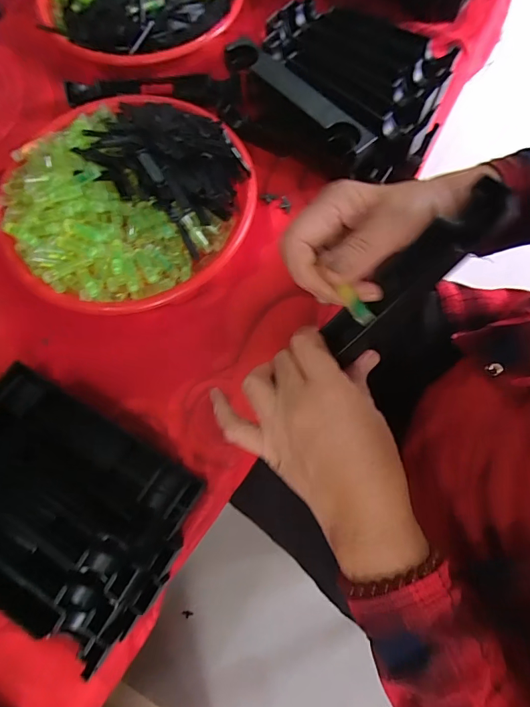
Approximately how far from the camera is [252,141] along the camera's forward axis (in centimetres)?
45.4

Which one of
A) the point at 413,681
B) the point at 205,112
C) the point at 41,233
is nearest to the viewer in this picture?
the point at 413,681

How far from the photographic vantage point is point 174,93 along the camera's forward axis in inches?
18.13

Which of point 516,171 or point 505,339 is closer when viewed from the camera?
point 516,171

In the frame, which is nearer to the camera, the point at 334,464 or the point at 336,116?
the point at 334,464

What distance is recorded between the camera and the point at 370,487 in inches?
9.53

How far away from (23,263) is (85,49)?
0.939 feet

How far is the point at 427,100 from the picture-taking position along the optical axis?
406mm

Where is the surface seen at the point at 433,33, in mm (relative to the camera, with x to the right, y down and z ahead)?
(208, -396, 512)

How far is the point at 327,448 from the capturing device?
250 mm

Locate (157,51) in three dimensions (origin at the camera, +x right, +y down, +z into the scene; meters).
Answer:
(-0.125, -0.349, 0.471)

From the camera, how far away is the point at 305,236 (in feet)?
0.849

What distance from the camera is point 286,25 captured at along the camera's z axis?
445 mm

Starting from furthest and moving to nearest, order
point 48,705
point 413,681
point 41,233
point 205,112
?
point 205,112
point 41,233
point 48,705
point 413,681

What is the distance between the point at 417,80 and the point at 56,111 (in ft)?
1.296

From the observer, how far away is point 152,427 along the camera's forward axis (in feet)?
1.164

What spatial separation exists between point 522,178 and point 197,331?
0.284 metres

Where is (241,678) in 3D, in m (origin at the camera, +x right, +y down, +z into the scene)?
(-0.042, 0.579, 0.721)

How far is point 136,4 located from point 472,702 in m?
0.694

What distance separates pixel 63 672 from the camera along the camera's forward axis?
308mm

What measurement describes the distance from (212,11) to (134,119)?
0.663 ft

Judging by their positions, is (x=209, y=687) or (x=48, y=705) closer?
(x=48, y=705)

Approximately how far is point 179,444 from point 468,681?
24.4 cm
